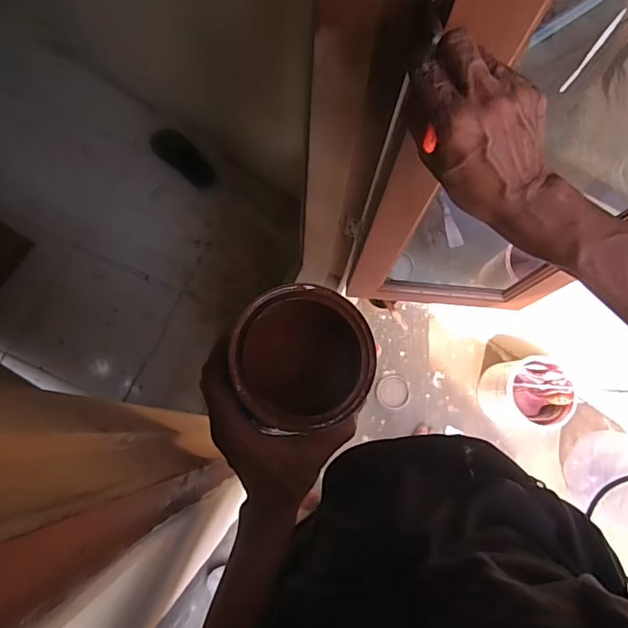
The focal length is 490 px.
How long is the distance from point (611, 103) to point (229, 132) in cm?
101.6

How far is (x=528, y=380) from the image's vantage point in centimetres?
128.3

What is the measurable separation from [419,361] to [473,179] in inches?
42.80

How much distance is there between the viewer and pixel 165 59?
142.6cm

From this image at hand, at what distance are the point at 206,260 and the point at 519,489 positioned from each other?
1260 millimetres

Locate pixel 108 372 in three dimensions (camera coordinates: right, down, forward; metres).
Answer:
(-0.620, 0.176, 1.465)

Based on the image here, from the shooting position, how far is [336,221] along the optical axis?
0.840 m

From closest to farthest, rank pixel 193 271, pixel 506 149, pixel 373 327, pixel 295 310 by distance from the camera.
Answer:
pixel 506 149 < pixel 295 310 < pixel 373 327 < pixel 193 271

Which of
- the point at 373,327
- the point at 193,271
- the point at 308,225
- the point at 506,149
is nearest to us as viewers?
the point at 506,149

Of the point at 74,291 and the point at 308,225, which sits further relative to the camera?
the point at 74,291

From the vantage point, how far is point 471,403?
4.468 feet

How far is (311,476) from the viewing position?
1.275 ft

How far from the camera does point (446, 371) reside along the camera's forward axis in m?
1.378

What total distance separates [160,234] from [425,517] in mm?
1357

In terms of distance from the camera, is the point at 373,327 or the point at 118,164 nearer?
the point at 373,327

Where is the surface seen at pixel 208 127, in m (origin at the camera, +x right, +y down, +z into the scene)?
(-0.326, -0.579, 1.508)

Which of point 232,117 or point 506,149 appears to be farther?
point 232,117

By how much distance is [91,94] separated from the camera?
5.186 feet

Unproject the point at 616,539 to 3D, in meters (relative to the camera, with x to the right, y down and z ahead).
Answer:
(0.679, 0.507, 1.092)

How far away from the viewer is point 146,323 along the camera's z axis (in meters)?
1.500

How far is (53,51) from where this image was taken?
1.576 m

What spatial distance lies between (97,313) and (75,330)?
8.2 cm

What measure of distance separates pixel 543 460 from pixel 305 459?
114.7 centimetres
